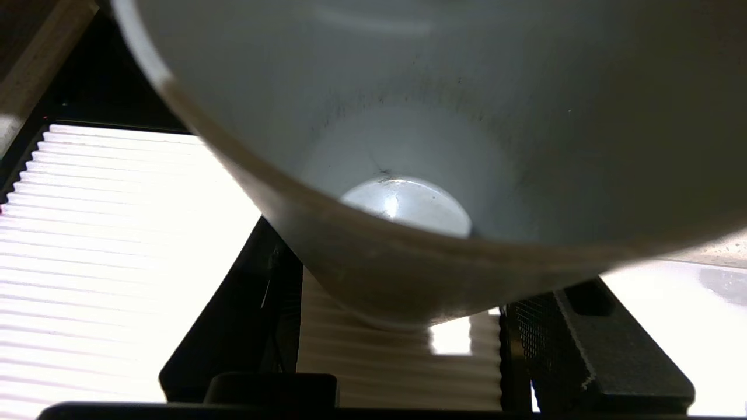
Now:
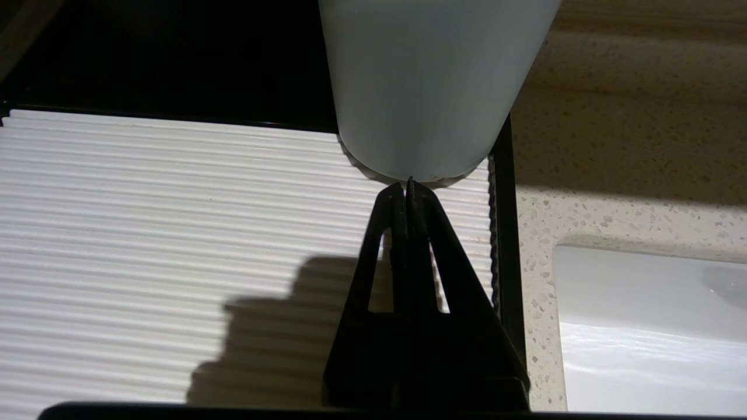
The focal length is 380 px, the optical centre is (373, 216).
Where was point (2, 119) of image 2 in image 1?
[43, 134]
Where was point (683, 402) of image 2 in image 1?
hidden
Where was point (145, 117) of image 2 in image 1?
[174, 132]
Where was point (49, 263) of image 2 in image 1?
[95, 271]
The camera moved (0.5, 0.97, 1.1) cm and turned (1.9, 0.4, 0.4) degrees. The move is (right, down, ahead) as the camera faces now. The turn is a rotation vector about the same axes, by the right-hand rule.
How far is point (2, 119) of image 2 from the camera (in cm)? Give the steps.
Match in image 1: (43, 134)
Lens distortion: small
Without the rotation = (43, 134) rotated by (-1.9, -0.4, -0.4) degrees = (40, 149)
Shift in x = 40 - 2 = 38 px
Pixels from centre = 40 - 373 = -333 px
Depth = (focal length * move right - pixels from centre * move ahead) / shift = (380 * 0.5 - (-333) * 1.1) / 38 = (190 - (-366.3)) / 38 = 556.3 / 38 = 14.6 cm
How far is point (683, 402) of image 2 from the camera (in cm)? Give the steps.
Match in image 1: hidden, so can't triangulate
Depth by eye: about 29.3 cm
